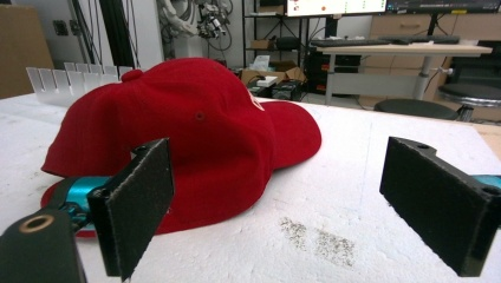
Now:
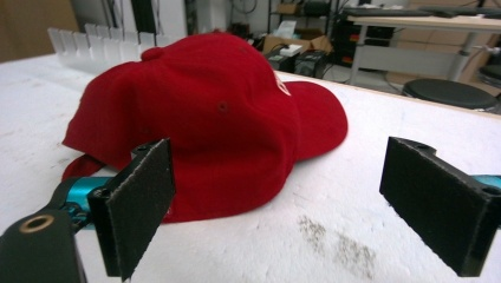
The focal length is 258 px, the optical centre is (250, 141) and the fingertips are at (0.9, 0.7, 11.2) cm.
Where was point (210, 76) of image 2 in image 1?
[188, 87]
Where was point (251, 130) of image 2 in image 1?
[228, 136]
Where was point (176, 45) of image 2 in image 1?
[155, 68]
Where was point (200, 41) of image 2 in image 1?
[177, 63]
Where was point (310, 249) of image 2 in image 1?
[292, 246]
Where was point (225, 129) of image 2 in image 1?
[203, 137]
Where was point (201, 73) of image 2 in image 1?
[179, 86]
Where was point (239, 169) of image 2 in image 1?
[219, 175]
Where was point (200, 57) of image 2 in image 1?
[177, 75]
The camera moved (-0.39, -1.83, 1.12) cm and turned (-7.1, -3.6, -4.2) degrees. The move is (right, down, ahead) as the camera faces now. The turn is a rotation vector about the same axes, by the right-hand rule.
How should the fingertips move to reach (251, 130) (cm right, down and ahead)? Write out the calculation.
Same point in image 1: (228, 136)
Lens distortion: small
With the camera's turn undone = (228, 136) rotated by (7.1, 3.6, 4.2) degrees = (246, 103)
Disparity in y = 103 - 130 = -27 px
Pixels from centre = 103 - 141 = -38 px
Depth = (focal length × move down - pixels from centre × move ahead) / disparity = (258 × (-1.83) - (-38) × 1.12) / (-27) = (-472.14 - (-42.56)) / (-27) = -429.58 / (-27) = 15.9 cm
Right of the camera = (x - centre x) × depth / focal length = (251 - 250) × 15.9 / 258 = 0.1 cm
Down from the camera = (y - centre y) × depth / focal length = (130 - 141) × 15.9 / 258 = -0.7 cm
From the fingertips = (right, down, depth) - fingertips = (0.1, -0.7, 15.9) - (0.9, 0.7, 11.2) = (-0.8, -1.4, 4.7) cm
If I closed now, would that point be between the fingertips? no
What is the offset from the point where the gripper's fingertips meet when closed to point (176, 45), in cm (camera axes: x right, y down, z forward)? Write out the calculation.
Same point in image 1: (155, 68)
Lens distortion: small
With the camera's turn undone = (155, 68) rotated by (7.1, 3.6, 4.2) degrees = (176, 27)
Disparity in y = 27 - 45 = -18 px
Pixels from centre = 27 - 141 = -114 px
Depth = (focal length × move down - pixels from centre × move ahead) / disparity = (258 × (-1.83) - (-114) × 1.12) / (-18) = (-472.14 - (-127.68)) / (-18) = -344.46 / (-18) = 19.1 cm
Right of the camera = (x - centre x) × depth / focal length = (176 - 250) × 19.1 / 258 = -5.5 cm
Down from the camera = (y - centre y) × depth / focal length = (45 - 141) × 19.1 / 258 = -7.1 cm
From the fingertips = (right, down, depth) - fingertips = (-5.5, -7.1, 19.1) - (0.9, 0.7, 11.2) = (-6.4, -7.8, 7.9) cm
If I closed now, would that point be between the fingertips? no
